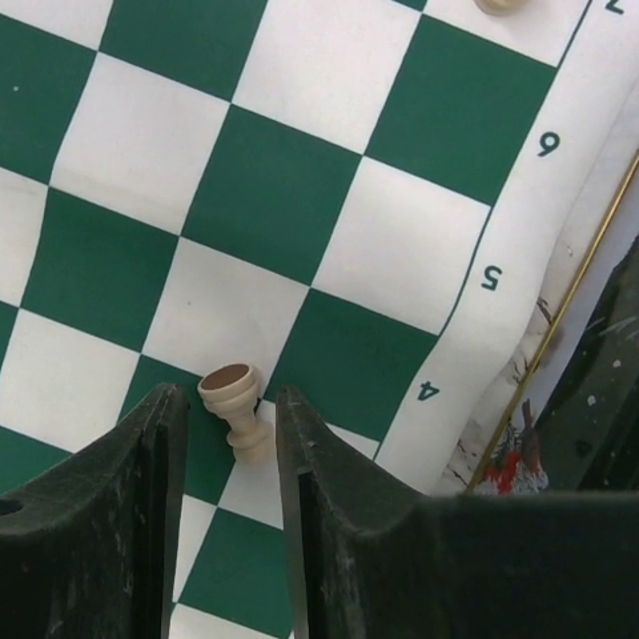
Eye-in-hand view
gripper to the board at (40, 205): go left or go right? Hmm, left.
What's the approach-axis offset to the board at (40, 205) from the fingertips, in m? Approx. 0.044 m.
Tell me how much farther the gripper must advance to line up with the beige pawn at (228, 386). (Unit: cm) That'd be 0.6 cm.
